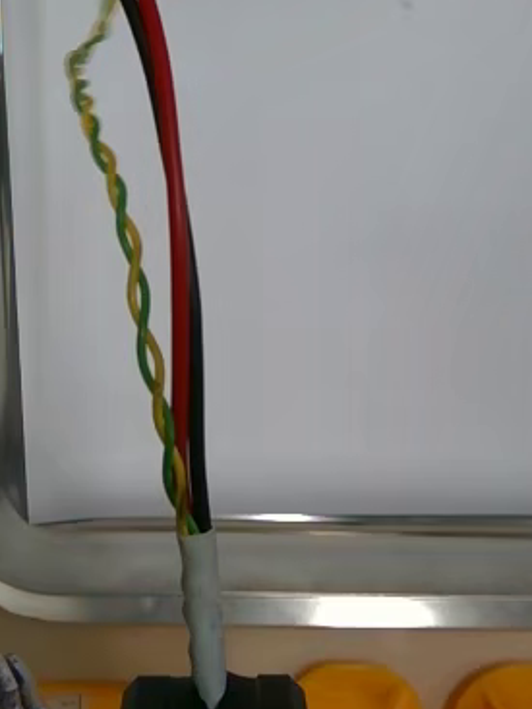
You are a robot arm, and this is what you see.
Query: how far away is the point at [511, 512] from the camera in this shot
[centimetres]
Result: About 26.0 centimetres
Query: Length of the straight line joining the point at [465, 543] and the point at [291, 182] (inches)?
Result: About 5.0 inches
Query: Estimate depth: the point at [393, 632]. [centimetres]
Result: About 27.5 centimetres
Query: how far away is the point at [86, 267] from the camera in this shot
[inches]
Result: About 8.9 inches
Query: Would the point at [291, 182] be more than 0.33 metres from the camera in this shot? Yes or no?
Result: No
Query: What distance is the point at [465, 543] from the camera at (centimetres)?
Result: About 25.1 centimetres
